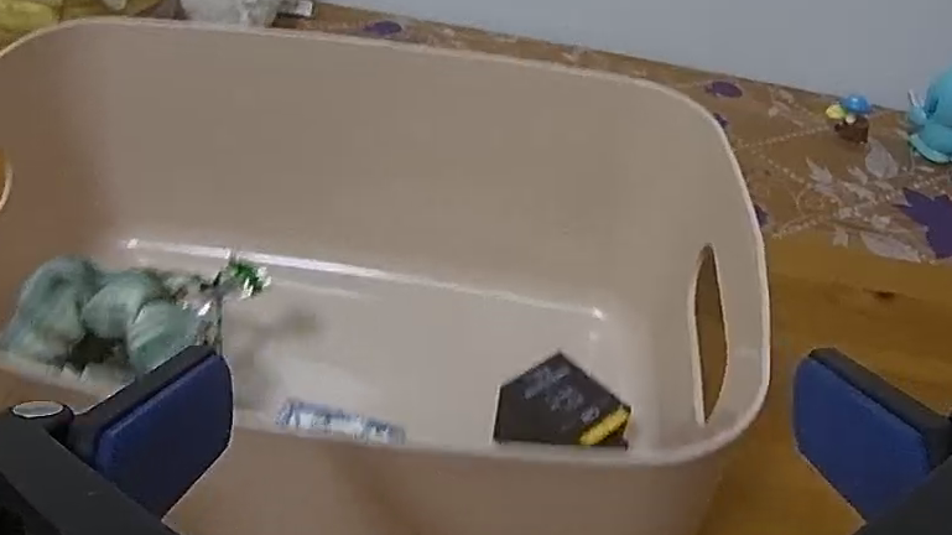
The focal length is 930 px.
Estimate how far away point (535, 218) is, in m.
0.40
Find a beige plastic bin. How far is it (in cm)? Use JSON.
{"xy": [334, 94], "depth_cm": 37.8}
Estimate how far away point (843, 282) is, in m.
0.46
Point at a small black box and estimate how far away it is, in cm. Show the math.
Position in the image: (563, 400)
Edges: (498, 396), (627, 405)
Size in pixels = √((627 - 498)² + (405 - 396)²) = 129 px
Real size ≈ 4.7 cm
Depth = focal length · real size / size in pixels = 930 · 4.7 / 129 = 33.9 cm
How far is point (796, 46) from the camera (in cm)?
63.7
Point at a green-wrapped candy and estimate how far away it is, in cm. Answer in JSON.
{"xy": [242, 276], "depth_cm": 33.7}
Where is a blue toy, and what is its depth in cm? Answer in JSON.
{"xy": [947, 119], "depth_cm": 56.0}
